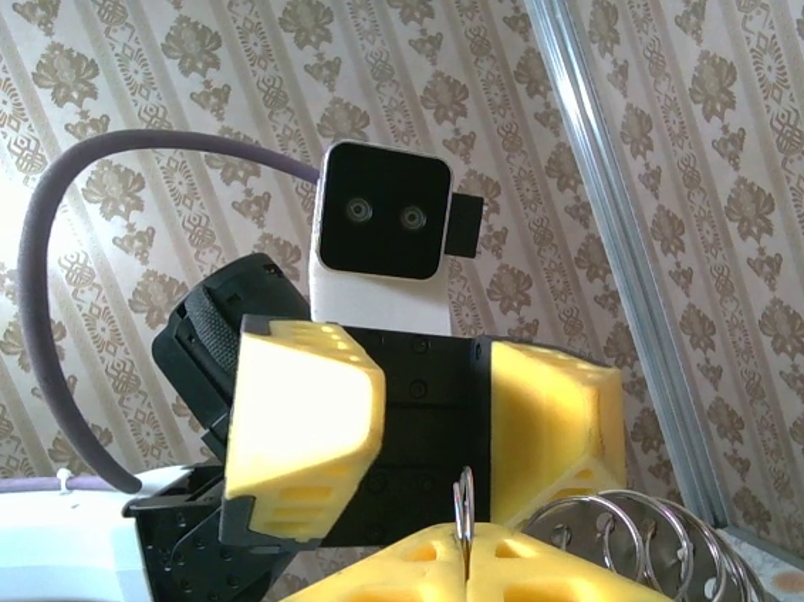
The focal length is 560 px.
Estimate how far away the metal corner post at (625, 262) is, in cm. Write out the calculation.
Real span ~ 5.1 cm
Opposite edges: (612, 267), (647, 256)
Apparent span = sqrt((647 - 612)**2 + (267 - 256)**2) = 37 px
Depth = focal length * real span / apparent span = 560 * 5.1 / 37 = 77.2 cm
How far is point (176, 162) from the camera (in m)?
0.661
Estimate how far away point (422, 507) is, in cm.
17.4
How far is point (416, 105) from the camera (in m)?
0.732
